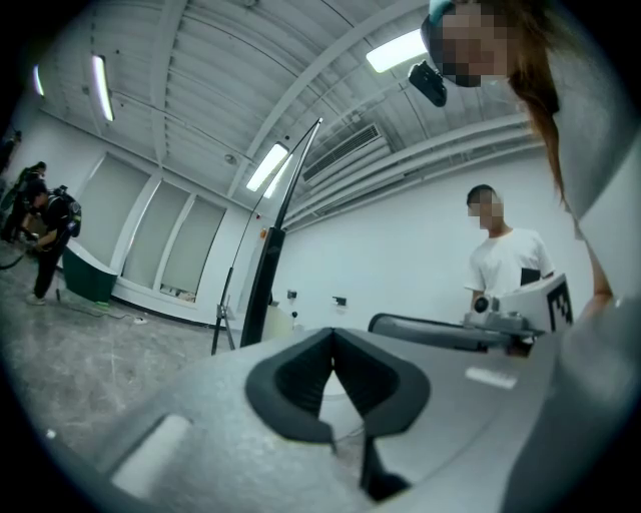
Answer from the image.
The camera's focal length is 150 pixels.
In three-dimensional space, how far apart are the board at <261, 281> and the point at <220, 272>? Straight line: 309 centimeters.
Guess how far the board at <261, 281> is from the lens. Close to 27 centimeters.
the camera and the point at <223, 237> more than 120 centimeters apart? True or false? True.
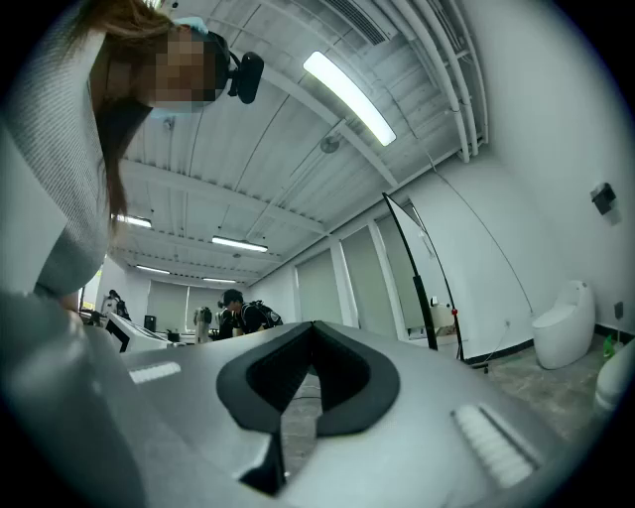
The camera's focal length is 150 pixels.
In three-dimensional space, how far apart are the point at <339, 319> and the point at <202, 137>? Straight line: 347 centimeters.
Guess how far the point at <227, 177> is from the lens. Close to 173 centimeters.
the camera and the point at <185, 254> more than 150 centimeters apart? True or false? True.
